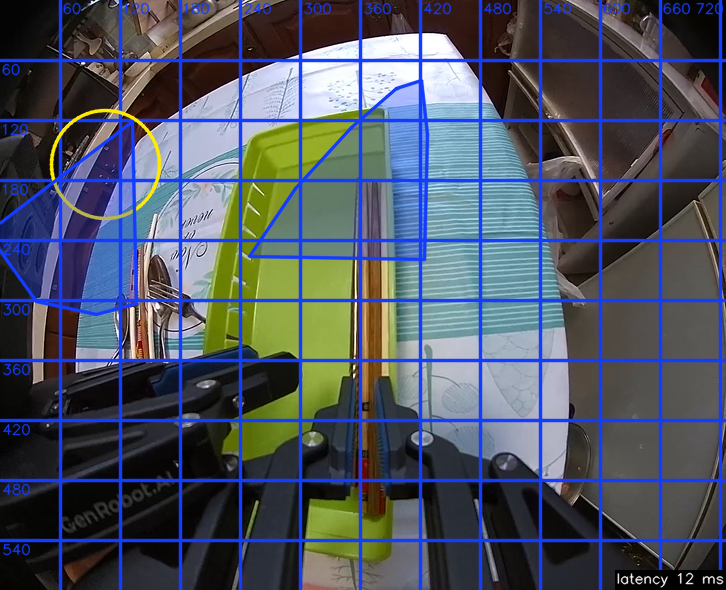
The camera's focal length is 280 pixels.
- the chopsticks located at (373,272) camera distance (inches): 6.9
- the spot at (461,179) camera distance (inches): 7.5
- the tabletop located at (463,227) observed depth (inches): 7.2
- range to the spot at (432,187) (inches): 7.7
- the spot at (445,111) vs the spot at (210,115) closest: spot at (445,111)
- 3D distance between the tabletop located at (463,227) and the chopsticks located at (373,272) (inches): 2.9
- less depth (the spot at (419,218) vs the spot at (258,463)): spot at (258,463)
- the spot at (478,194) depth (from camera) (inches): 7.3
